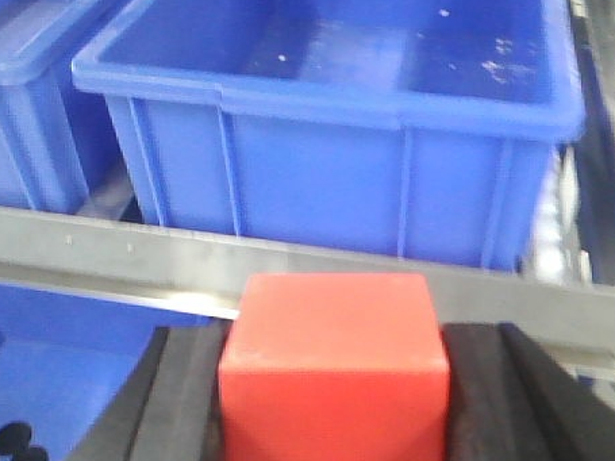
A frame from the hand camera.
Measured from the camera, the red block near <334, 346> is 10 centimetres away.
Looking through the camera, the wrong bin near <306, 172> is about 49 centimetres away.
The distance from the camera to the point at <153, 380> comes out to 10 centimetres.
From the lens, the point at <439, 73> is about 76 centimetres away.
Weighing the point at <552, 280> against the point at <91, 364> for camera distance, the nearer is the point at <552, 280>.
